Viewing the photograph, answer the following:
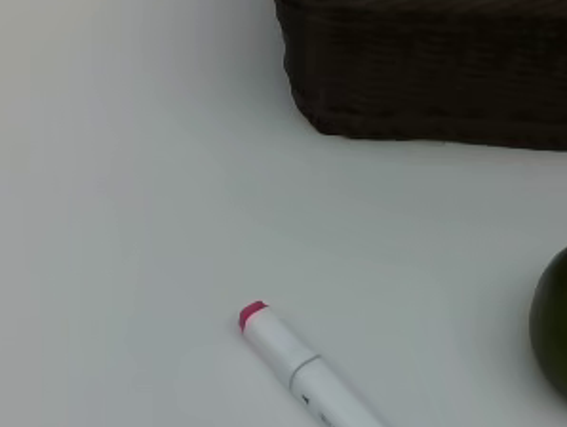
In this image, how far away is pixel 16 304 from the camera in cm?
48.0

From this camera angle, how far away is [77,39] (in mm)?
597

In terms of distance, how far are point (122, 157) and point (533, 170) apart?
7.90 inches

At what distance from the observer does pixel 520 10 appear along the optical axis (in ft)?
1.538

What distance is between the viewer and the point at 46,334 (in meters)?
0.471

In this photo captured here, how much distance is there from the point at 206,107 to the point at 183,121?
0.015 m

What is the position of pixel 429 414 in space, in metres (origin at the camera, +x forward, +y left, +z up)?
(0.469, -0.059, -0.082)

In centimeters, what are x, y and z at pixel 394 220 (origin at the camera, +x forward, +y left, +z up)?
(54.0, -5.2, -0.3)

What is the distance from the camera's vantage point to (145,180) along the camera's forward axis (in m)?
0.538

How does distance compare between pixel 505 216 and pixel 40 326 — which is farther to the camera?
pixel 505 216

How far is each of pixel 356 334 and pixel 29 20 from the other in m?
0.247

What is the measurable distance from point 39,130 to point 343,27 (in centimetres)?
15.7

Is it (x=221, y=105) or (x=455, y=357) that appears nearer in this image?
(x=455, y=357)

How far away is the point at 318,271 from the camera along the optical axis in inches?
20.21

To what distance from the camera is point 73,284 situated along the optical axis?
0.491 m

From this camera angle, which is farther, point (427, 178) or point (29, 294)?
point (427, 178)

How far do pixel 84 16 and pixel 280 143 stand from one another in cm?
13.1

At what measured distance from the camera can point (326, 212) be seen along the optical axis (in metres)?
0.539

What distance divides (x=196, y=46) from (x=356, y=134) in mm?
101

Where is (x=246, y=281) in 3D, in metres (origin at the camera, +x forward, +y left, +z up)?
(0.505, 0.016, -0.030)

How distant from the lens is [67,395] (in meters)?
0.453
